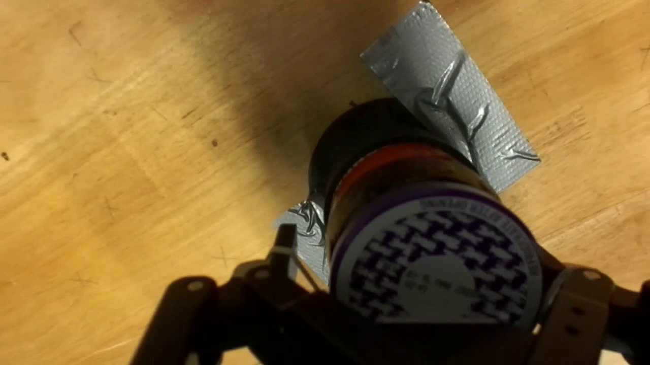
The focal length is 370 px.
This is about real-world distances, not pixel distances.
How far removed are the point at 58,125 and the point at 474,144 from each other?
0.264 m

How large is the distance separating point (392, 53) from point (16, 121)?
24.2 cm

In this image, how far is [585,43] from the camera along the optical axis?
0.212 m

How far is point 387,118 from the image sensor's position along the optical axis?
214mm

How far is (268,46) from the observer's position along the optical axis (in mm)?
219

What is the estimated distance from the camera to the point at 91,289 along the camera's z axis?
0.922 ft

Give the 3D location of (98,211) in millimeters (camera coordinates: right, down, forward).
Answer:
(-158, 18, 259)

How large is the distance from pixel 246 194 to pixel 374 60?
0.391 feet

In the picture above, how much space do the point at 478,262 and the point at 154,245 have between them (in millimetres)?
227

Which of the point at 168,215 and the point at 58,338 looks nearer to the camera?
the point at 168,215

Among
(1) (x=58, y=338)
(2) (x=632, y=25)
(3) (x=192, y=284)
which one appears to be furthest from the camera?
(1) (x=58, y=338)

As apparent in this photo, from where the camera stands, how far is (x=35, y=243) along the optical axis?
269 mm

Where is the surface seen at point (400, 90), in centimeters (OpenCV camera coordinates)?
(4.4, -5.7, 22.3)

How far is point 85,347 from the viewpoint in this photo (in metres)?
0.299

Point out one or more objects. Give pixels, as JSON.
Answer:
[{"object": "rubber band", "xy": [282, 250]}]

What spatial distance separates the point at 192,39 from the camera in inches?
8.66

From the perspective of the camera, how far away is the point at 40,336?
29.7cm

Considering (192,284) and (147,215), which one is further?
(147,215)
